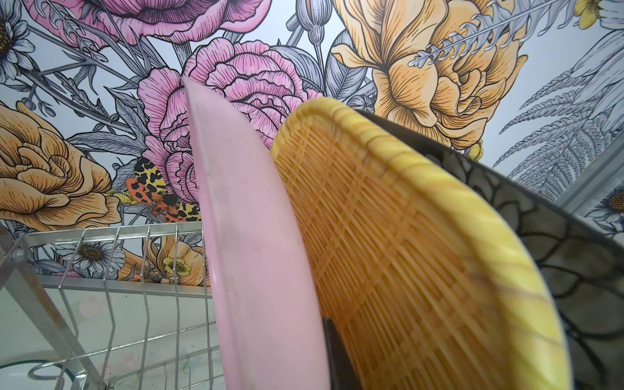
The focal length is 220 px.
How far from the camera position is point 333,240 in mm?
131

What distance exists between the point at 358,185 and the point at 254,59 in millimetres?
298

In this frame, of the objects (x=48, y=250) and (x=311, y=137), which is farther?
(x=48, y=250)

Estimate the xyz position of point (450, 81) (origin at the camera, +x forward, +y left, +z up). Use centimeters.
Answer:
(35.5, -23.6, 19.0)

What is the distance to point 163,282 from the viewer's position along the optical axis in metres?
0.536

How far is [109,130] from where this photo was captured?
0.345 m

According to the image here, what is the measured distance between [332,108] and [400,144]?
0.161 ft

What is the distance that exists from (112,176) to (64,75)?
0.147m

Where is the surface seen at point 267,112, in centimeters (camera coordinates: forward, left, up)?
(35.4, 6.3, 14.2)

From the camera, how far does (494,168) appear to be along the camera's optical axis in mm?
447

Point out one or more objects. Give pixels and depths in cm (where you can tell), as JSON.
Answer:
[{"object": "yellow woven-look plate", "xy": [388, 253], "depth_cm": 9.4}, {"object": "pink round plate", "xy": [253, 253]}, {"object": "black floral square plate", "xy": [556, 263], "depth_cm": 8.6}]

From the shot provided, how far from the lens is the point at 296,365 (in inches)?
2.57

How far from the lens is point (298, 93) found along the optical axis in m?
0.344

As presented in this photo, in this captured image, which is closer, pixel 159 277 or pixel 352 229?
pixel 352 229

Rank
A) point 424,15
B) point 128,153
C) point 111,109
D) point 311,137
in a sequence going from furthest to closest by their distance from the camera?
point 128,153 → point 111,109 → point 424,15 → point 311,137

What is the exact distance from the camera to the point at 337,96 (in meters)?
0.351

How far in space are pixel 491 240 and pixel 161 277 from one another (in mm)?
634

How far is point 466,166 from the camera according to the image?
0.111 metres
